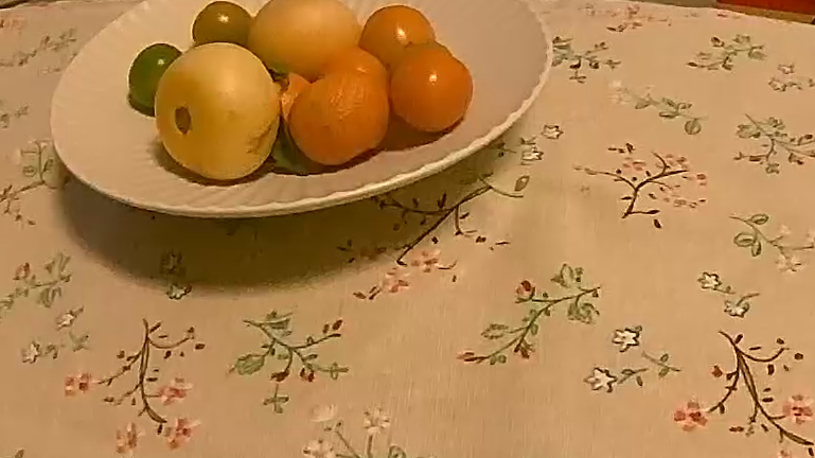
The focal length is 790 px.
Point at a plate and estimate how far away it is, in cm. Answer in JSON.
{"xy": [108, 145], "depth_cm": 27.8}
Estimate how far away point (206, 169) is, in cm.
26.7
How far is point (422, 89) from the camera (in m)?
0.276
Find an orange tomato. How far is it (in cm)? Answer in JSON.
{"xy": [426, 83], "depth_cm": 27.6}
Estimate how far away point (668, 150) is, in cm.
33.4
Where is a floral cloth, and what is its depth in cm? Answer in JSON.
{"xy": [514, 399], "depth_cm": 24.1}
